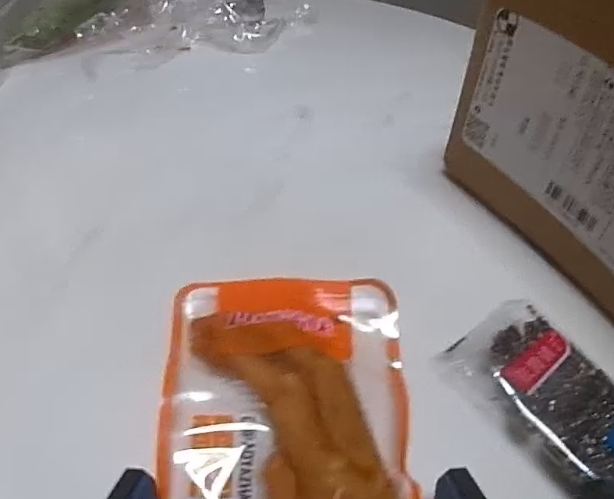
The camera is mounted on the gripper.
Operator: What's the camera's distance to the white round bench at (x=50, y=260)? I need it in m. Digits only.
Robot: 0.185
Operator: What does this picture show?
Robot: A white surface holds an orange-edged packet of brownish food that looks like a chicken foot, a clear packet of dark pieces with a red label, part of a cardboard box, and some clear plastic at the back.
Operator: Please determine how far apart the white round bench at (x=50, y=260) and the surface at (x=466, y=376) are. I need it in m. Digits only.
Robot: 0.173
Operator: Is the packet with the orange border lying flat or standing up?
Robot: Lying flat
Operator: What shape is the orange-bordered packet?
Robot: It is roughly rectangular with rounded corners.
